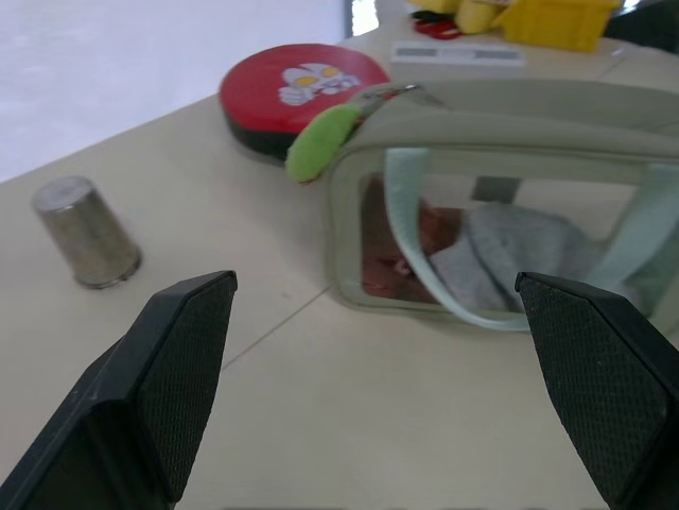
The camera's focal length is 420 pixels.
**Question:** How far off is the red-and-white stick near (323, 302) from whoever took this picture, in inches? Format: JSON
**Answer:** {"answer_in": null}

